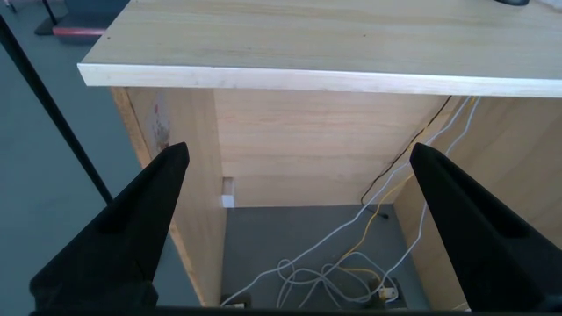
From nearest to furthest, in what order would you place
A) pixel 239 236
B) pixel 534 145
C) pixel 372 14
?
pixel 372 14
pixel 534 145
pixel 239 236

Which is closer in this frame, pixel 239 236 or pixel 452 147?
pixel 452 147

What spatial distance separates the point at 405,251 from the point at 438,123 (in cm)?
53.3

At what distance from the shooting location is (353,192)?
1188 millimetres

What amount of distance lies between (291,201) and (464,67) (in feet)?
3.281

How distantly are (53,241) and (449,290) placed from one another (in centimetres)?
145.2

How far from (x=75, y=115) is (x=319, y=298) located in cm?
148.4

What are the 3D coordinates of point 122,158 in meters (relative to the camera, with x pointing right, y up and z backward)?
(-0.734, 0.028, -1.334)

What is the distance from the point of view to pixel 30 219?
3.781 ft

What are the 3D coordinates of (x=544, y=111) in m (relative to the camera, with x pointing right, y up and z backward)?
(0.590, 0.118, -0.633)

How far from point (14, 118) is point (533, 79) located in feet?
6.574

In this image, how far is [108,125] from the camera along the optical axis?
1.453 meters

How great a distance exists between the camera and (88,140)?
138.8 centimetres

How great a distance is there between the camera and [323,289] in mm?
1037

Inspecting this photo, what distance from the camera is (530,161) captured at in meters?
0.667

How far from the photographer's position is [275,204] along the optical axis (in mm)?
1207

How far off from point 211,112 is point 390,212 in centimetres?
88.9

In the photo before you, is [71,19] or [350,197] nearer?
[350,197]

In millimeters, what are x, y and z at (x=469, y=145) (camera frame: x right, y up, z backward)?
(553, 56, -833)

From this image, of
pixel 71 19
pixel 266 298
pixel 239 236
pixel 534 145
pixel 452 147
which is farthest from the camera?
pixel 71 19

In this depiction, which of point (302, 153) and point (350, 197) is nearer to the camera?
point (302, 153)

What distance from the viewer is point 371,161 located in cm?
105.0

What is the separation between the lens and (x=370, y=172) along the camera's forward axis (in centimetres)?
109.9
